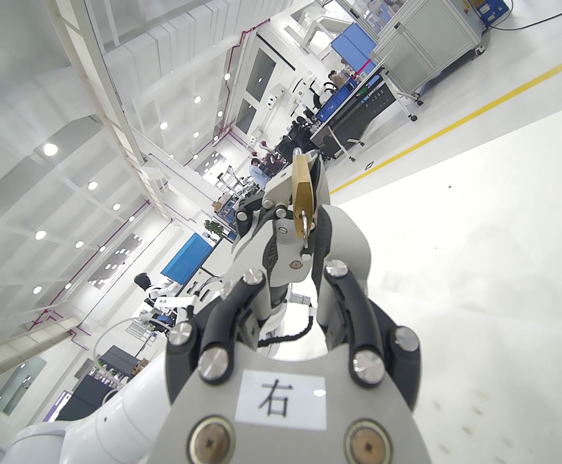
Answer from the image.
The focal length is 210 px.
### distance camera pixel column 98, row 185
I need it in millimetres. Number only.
4321

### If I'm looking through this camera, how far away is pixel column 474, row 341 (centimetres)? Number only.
18.0

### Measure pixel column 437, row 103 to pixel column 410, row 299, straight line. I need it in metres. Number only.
2.353

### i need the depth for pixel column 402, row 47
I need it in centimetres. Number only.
200.5

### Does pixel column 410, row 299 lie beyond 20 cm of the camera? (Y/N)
Y

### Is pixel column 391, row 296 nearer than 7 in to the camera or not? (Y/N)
N

